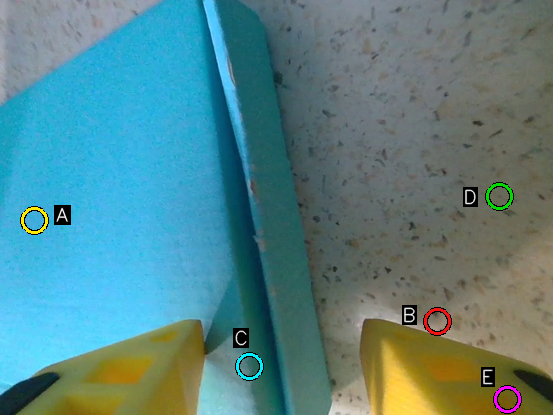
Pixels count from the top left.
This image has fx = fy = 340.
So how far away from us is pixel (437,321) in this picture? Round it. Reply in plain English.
Depth: 10 centimetres.

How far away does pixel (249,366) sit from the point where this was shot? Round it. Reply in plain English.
The camera is 9 centimetres from pixel (249,366).

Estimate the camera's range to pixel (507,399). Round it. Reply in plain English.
Somewhere near 6 centimetres.

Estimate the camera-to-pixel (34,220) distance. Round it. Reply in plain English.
Estimated at 14 centimetres.

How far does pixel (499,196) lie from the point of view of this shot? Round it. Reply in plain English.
Its depth is about 9 centimetres.

